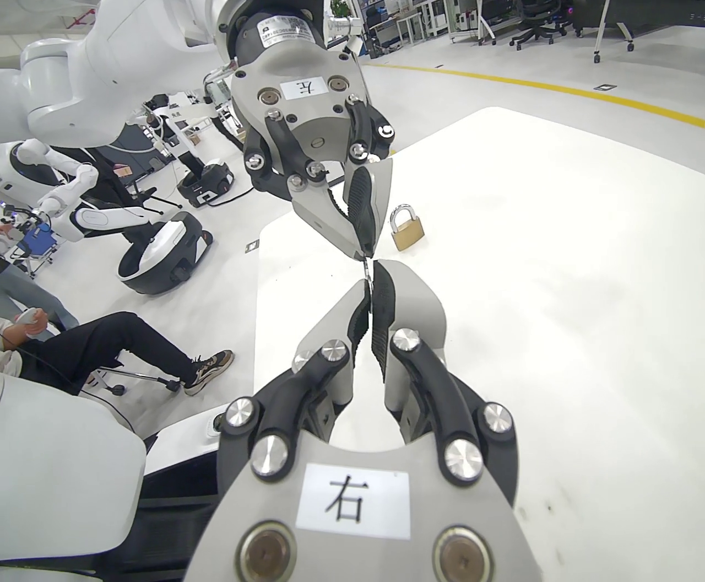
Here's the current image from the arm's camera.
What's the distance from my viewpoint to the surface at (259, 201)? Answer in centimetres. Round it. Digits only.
265
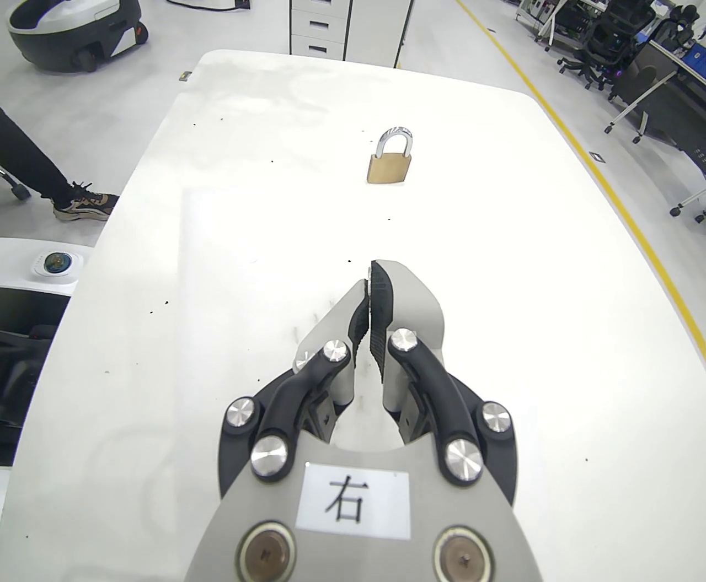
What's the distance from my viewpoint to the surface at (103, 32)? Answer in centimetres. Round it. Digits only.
129
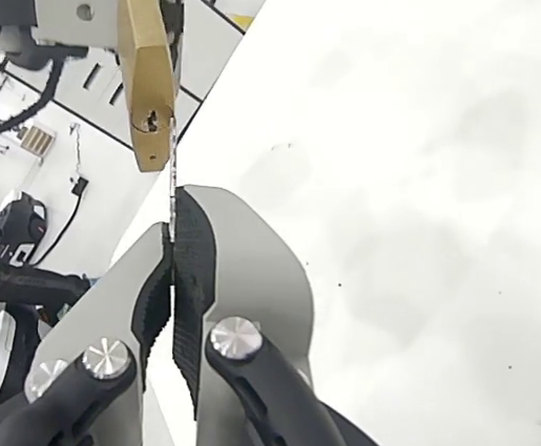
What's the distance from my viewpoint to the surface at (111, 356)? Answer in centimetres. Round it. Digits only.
8
